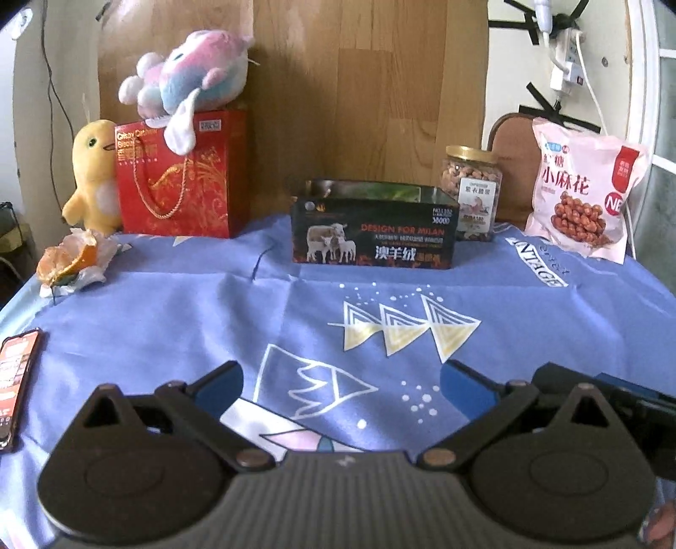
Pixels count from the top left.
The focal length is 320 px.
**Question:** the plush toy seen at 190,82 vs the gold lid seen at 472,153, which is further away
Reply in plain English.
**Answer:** Ranking the plush toy seen at 190,82 and the gold lid seen at 472,153 by depth, the farther comes out as the gold lid.

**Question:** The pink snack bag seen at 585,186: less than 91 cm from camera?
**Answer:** Yes.

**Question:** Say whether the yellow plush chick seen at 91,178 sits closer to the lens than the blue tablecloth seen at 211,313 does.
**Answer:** No.

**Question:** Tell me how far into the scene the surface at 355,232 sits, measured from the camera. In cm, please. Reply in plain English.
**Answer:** The surface at 355,232 lies at roughly 36.7 cm from the camera.

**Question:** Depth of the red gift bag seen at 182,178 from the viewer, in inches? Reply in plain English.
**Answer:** The red gift bag seen at 182,178 appears at a camera distance of 15.6 in.

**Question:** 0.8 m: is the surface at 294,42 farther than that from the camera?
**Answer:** No.

